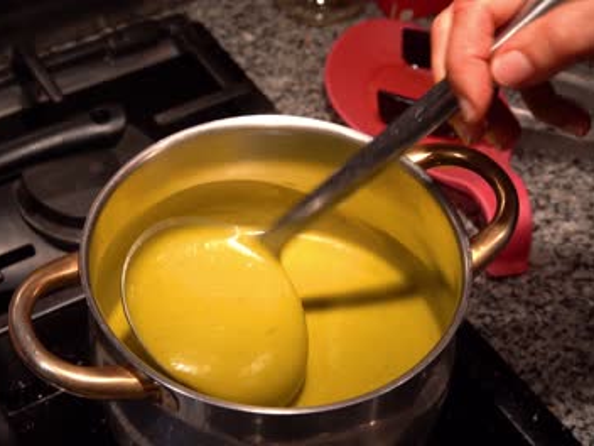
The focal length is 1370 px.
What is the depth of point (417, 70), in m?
0.97
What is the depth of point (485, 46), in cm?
67.6
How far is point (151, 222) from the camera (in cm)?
77.1
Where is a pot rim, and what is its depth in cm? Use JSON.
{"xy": [270, 125], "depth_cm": 74.7}
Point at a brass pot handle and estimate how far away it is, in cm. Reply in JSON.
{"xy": [54, 364], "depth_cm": 64.1}
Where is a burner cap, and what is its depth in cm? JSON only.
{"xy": [64, 193], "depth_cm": 85.4}
